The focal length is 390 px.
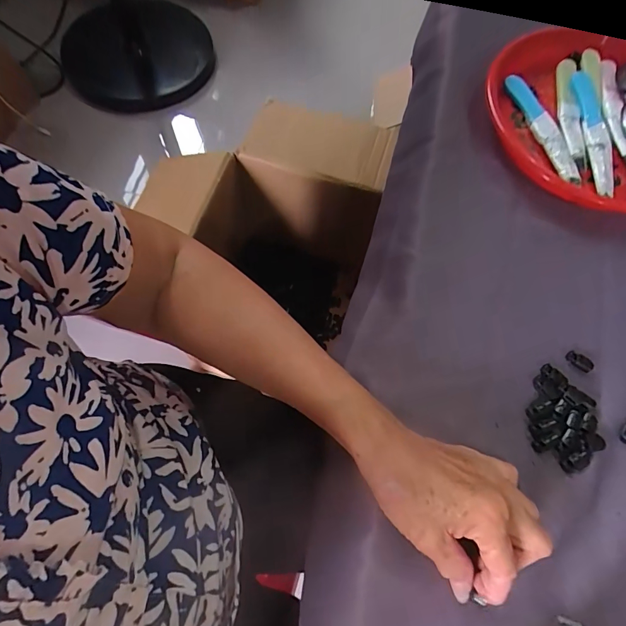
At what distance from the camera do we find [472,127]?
0.425 meters

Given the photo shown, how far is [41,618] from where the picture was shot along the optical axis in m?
0.172

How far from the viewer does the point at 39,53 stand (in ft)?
3.195

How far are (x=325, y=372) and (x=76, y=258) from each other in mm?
173

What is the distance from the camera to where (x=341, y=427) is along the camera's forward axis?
0.870ft

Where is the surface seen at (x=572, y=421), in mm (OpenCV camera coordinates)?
(210, 88, 311)

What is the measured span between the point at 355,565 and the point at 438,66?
21.71 inches

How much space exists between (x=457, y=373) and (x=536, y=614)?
0.170 m

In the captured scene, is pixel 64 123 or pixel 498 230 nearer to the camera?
pixel 498 230

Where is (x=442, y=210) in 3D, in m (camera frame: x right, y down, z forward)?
(0.126, -0.100, 0.376)

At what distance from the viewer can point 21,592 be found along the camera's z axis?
0.542ft

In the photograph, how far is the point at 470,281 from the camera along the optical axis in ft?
1.155

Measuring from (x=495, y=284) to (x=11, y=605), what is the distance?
382 millimetres

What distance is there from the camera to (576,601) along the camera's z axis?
26.9 cm

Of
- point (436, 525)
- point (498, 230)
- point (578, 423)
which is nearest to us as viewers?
point (436, 525)

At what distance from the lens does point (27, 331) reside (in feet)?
0.640

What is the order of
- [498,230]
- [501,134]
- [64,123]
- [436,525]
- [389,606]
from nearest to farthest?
[436,525] < [389,606] < [498,230] < [501,134] < [64,123]

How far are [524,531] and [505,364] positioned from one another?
0.432ft

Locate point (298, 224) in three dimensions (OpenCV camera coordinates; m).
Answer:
(-0.030, -0.186, 0.808)

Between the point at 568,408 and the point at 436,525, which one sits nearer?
the point at 436,525

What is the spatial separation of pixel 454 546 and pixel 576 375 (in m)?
0.183

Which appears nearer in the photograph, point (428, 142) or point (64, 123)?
point (428, 142)

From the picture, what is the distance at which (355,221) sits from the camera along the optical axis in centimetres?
79.2
